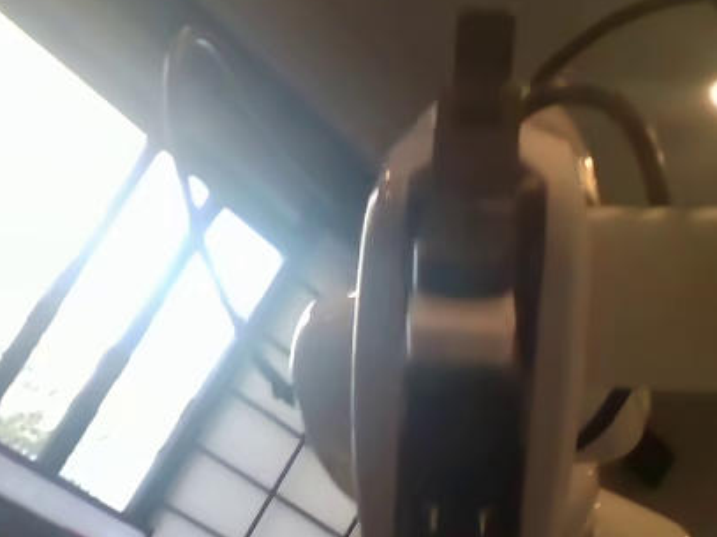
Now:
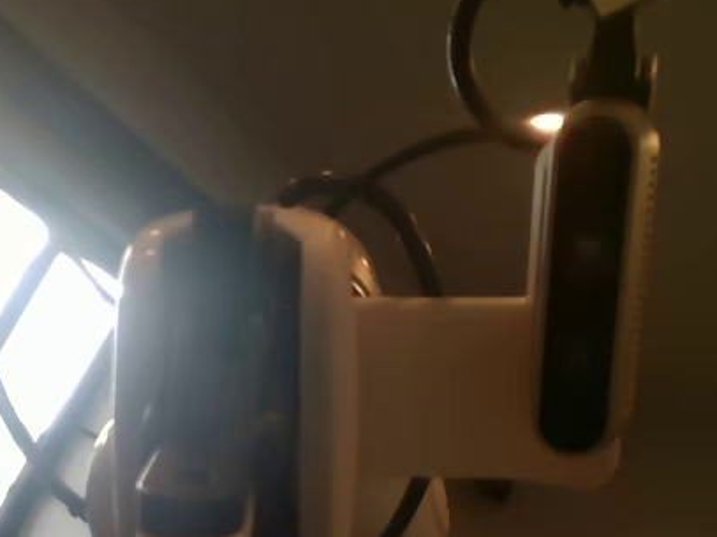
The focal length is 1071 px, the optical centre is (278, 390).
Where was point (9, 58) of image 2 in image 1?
[175, 23]
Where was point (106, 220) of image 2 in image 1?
[261, 186]
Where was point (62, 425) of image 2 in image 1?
[212, 388]
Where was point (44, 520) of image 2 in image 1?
[193, 478]
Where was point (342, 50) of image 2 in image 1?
[511, 10]
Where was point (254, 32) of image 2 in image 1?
out of view
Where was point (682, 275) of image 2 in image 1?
out of view
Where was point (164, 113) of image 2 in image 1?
[324, 77]
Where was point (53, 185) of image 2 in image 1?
[211, 150]
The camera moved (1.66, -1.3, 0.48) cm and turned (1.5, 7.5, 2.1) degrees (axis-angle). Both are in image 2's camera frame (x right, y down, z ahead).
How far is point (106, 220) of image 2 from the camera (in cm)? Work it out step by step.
Match in image 1: (261, 186)
Lens distortion: small
With the camera's turn undone = (261, 186) rotated by (-1.5, -7.5, -2.1) degrees = (113, 216)
Shift in x = 113 − 106 = 7 px, too small to triangulate
Depth by eye ≈ 296.0 cm
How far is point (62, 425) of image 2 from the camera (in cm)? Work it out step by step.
Match in image 1: (212, 388)
Lens distortion: small
With the camera's turn undone = (212, 388) rotated by (-1.5, -7.5, -2.1) degrees = (70, 421)
Shift in x = 70 − 62 = 8 px, too small to triangulate
Depth by eye ≈ 315.4 cm
